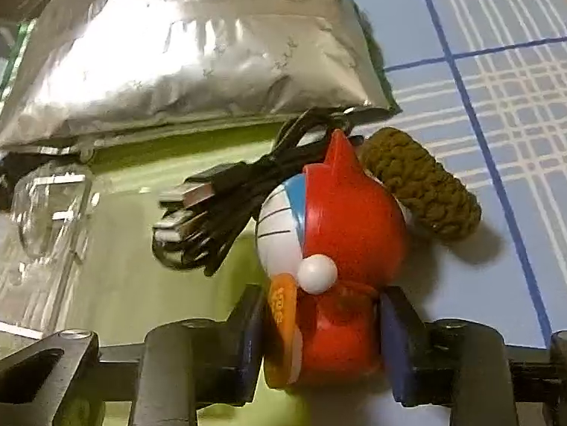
If the silver foil pouch seen at (246, 42) and the toy seen at (329, 227) were each laid flat in a case, which would need the shorter case, the silver foil pouch seen at (246, 42) or the toy seen at (329, 227)? -> the toy
If an editor dragged the two together until they overlapped, respecting occlusion by depth, which of the silver foil pouch seen at (246, 42) or the toy seen at (329, 227) would stay fully visible? -> the toy
Should a claim that the silver foil pouch seen at (246, 42) takes up less space than the toy seen at (329, 227) be corrected? -> yes
